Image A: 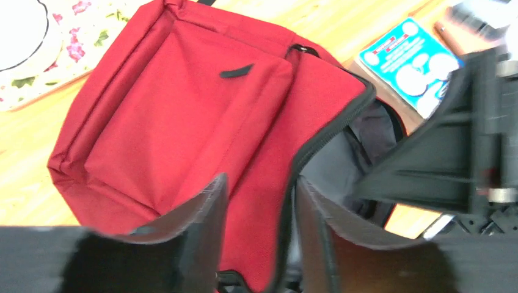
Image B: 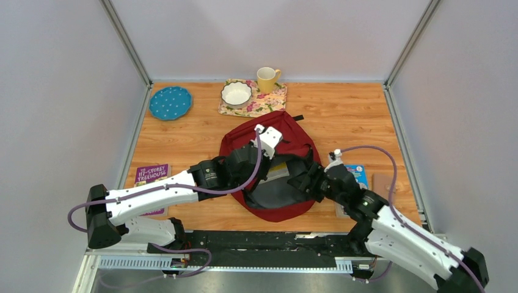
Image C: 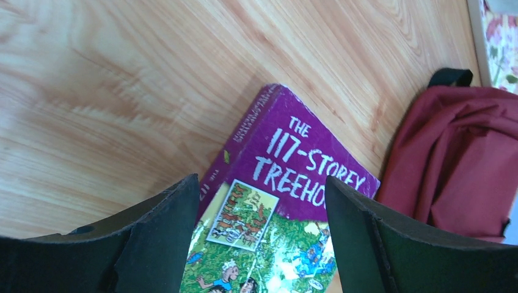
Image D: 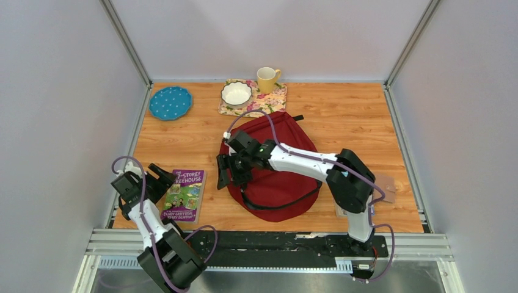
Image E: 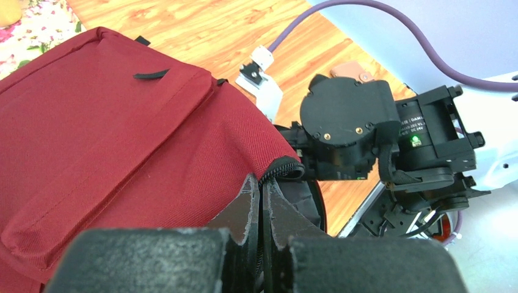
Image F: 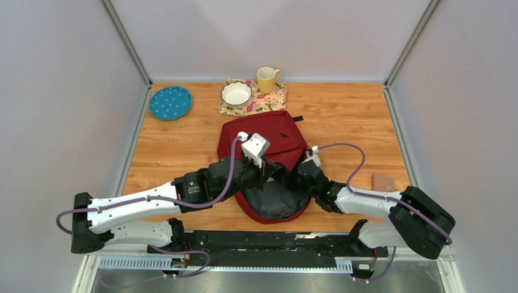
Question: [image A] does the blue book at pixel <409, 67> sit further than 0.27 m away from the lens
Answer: Yes.

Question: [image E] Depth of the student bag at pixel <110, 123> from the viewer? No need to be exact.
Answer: 0.31 m.

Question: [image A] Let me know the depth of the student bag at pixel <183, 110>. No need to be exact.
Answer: 0.36 m.

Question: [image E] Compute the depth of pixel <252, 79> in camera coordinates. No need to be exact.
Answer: 0.30 m.

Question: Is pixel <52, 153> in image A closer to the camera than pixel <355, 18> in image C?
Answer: No.

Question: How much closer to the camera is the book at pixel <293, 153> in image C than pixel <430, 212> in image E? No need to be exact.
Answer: 0.29 m.

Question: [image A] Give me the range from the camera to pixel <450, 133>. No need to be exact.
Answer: 0.17 m.

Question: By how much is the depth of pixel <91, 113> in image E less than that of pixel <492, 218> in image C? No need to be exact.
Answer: 0.06 m.

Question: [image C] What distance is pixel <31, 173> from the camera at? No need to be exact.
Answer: 0.12 m.

